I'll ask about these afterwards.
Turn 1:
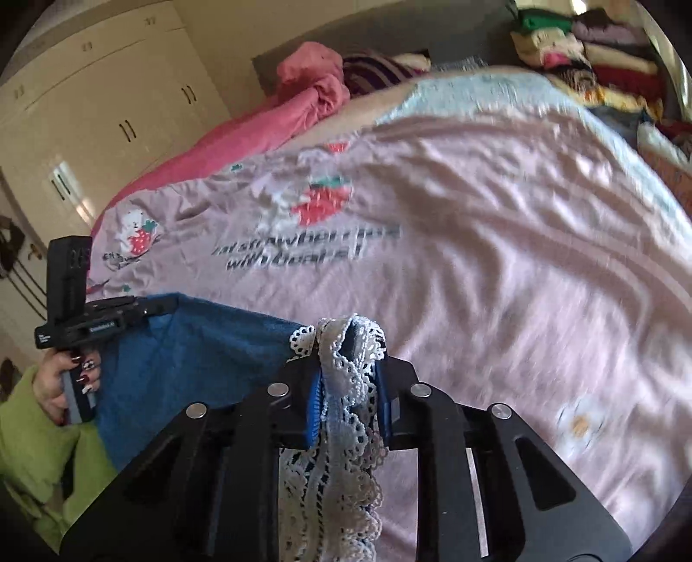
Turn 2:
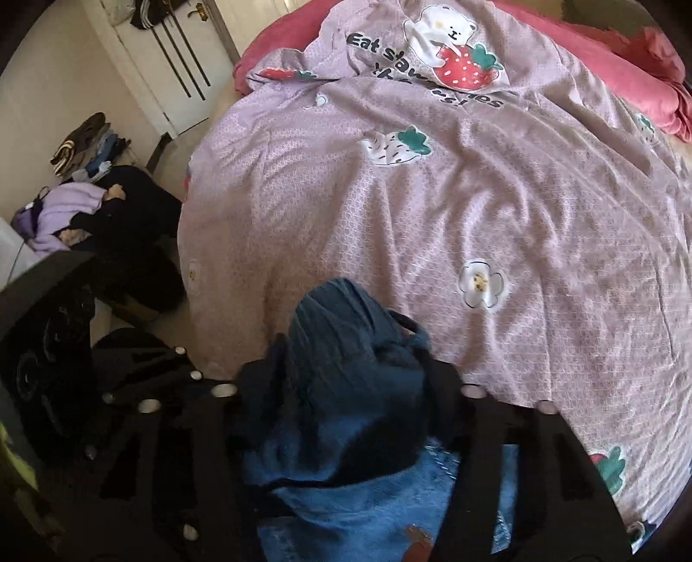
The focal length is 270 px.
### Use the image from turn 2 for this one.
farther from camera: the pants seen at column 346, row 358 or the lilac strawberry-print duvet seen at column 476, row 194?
lilac strawberry-print duvet

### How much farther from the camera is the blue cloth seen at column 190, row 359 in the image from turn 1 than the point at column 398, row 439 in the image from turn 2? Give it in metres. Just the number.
0.120

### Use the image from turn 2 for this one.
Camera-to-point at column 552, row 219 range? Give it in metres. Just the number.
0.143

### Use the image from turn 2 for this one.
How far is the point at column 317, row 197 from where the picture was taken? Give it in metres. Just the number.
0.187

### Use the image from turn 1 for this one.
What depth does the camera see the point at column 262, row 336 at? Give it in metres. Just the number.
0.174

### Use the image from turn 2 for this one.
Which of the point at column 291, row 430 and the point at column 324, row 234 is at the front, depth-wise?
point at column 291, row 430

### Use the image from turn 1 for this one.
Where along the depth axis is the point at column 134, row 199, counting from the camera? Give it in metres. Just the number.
0.590

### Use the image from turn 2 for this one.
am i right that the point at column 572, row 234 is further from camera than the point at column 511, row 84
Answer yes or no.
No

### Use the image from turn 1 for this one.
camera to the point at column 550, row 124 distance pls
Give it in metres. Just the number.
0.290

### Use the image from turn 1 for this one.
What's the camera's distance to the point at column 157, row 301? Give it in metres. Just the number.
0.235

